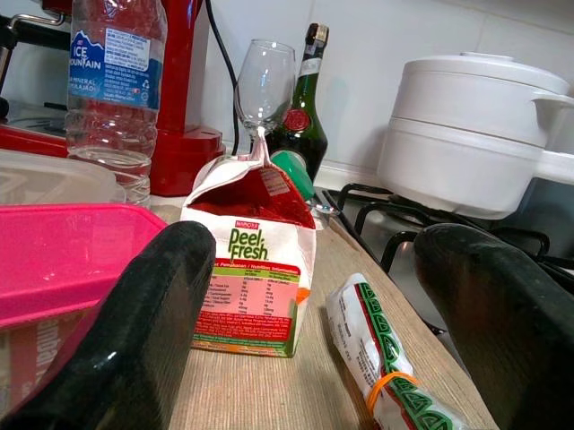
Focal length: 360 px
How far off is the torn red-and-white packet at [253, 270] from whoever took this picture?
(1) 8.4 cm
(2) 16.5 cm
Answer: (2) 16.5 cm
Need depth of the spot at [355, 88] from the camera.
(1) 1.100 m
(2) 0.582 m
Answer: (2) 0.582 m
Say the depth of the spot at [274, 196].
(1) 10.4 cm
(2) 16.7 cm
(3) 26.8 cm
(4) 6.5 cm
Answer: (2) 16.7 cm
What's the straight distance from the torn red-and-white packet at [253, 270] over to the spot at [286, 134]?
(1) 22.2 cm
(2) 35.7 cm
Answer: (2) 35.7 cm
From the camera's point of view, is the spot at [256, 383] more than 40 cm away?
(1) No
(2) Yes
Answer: (1) No
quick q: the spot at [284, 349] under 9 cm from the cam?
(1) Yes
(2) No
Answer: (2) No
